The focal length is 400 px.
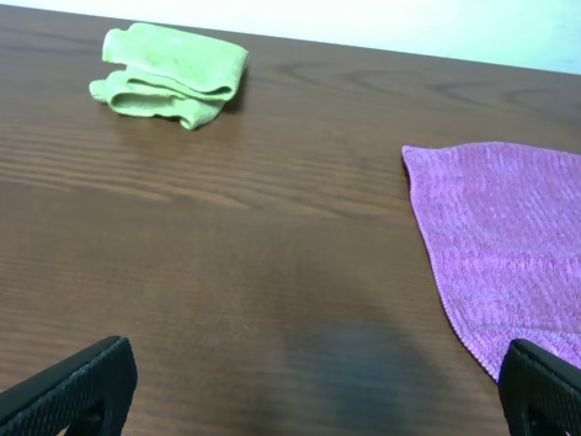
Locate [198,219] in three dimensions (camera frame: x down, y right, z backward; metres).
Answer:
(0.001, -0.070, -0.311)

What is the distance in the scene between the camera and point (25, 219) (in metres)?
0.301

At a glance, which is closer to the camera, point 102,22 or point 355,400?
point 355,400

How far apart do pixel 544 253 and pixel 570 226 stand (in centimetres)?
5.3

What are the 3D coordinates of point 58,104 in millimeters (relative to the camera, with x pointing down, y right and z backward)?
(-114, -231, -410)

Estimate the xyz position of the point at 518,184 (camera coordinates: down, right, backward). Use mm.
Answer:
(-32, 217, -365)

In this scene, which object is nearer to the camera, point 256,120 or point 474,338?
point 474,338

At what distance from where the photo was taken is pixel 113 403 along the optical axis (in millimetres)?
90

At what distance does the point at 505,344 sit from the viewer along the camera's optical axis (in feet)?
0.803

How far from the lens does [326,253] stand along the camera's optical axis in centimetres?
29.5

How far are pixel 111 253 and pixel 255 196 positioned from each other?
115 mm

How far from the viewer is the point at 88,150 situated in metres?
0.362

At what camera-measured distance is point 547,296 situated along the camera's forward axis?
274mm

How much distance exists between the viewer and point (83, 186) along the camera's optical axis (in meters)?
0.329

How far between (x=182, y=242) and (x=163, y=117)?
168mm

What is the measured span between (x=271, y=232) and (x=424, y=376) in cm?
14.5

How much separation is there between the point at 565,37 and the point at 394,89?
0.970ft

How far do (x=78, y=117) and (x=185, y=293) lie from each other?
23.9 centimetres

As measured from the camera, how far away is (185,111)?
1.252ft

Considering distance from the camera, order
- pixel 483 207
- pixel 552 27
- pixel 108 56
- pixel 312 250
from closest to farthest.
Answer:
pixel 312 250 < pixel 483 207 < pixel 108 56 < pixel 552 27

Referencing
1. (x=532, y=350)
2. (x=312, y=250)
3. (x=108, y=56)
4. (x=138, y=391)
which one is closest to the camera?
(x=532, y=350)

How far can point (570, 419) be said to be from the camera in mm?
67

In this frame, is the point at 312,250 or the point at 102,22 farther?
the point at 102,22
